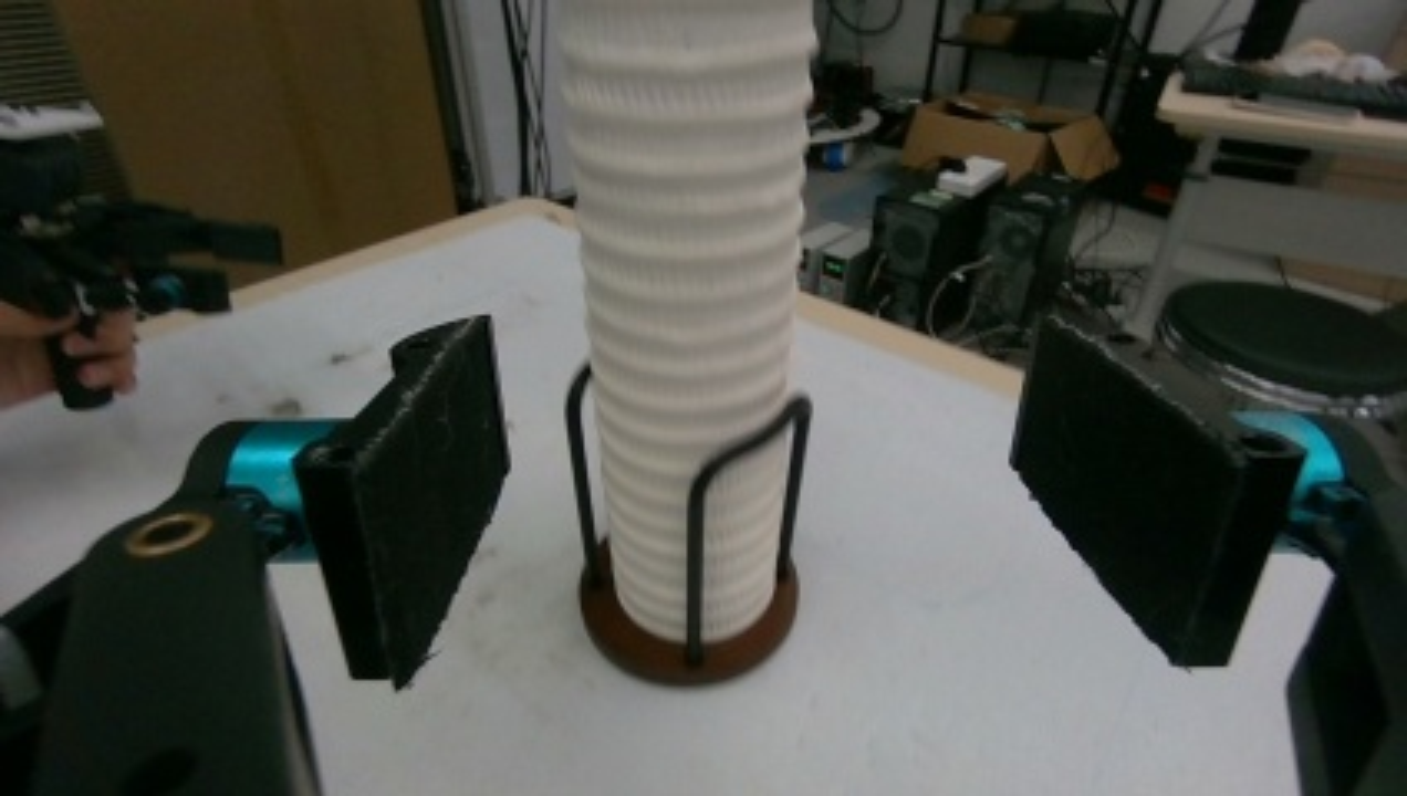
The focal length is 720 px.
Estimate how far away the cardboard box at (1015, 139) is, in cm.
247.5
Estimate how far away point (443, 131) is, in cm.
210.7
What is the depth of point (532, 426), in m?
0.475
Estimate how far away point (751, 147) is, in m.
0.200
